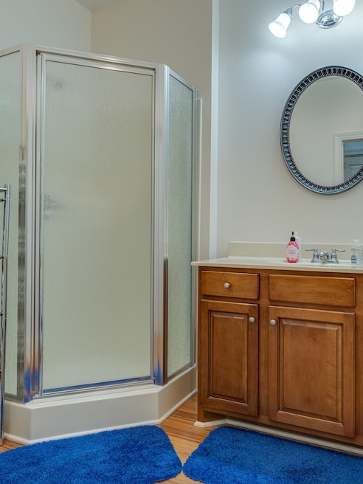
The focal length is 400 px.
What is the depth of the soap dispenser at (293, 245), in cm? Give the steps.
Edges: (293, 231), (293, 263)
Actual size: about 17.7 cm
Apparent size = 263 - 231 = 32 px
Depth = focal length * actual size / apparent size = 400 * 17.7 / 32 = 221.2 cm
